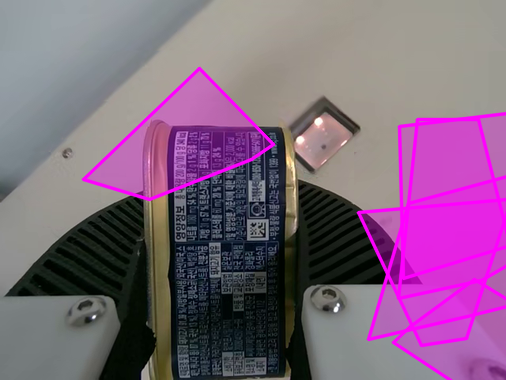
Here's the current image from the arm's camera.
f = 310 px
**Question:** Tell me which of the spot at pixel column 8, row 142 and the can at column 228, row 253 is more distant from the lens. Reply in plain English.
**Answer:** The spot at pixel column 8, row 142 is the farther one.

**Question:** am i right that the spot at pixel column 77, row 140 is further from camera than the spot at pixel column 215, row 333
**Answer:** yes

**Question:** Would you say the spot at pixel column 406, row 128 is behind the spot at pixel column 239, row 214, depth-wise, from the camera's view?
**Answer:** yes

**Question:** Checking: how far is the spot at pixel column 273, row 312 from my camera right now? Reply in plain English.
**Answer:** About 10 centimetres from the camera.

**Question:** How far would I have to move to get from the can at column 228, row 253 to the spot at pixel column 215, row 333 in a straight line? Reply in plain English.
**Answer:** That's roughly 3 centimetres.

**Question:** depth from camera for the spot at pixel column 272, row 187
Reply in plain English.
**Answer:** I'd say 10 centimetres.

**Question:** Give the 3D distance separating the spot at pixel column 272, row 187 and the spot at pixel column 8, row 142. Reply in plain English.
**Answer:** Estimated: 41 centimetres.

